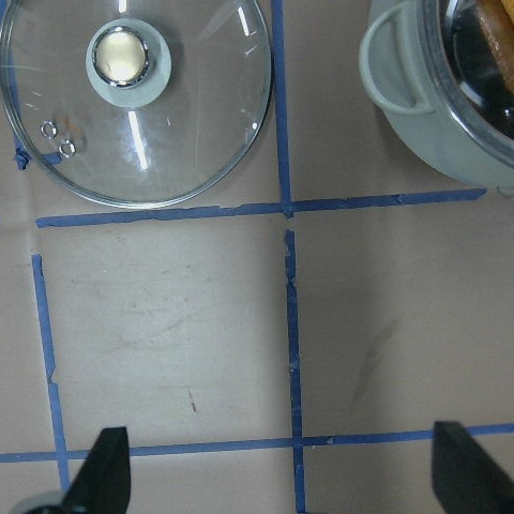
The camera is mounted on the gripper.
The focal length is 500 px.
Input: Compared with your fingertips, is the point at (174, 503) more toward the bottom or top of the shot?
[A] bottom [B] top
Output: A
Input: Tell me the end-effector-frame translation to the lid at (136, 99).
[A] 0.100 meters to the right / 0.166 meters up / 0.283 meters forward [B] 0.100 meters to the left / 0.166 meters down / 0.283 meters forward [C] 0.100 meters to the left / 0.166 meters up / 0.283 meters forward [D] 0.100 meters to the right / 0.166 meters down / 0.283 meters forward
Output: C
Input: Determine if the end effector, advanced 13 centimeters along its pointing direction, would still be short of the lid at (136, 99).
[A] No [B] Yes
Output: B
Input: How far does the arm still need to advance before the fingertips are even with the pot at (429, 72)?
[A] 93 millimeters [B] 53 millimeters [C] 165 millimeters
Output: C
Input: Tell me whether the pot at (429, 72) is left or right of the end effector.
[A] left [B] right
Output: B
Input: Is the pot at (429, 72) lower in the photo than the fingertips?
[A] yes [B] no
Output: B
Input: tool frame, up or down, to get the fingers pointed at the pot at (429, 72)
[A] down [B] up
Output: B
